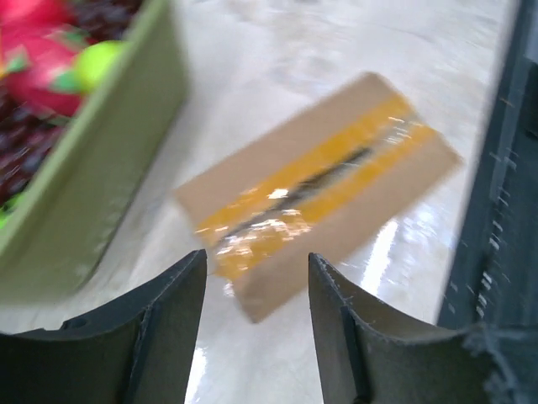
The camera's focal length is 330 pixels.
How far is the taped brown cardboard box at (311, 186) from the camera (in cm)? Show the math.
True size: about 19.8 cm
Edges: (215, 257), (414, 112)
Apparent size = sqrt((414 - 215)^2 + (257 - 112)^2) = 246 px
Distance from the camera = focal length * true size / apparent size = 330 * 19.8 / 246 = 26.6 cm
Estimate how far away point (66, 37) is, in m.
0.331
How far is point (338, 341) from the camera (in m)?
0.084
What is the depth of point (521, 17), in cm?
50.4
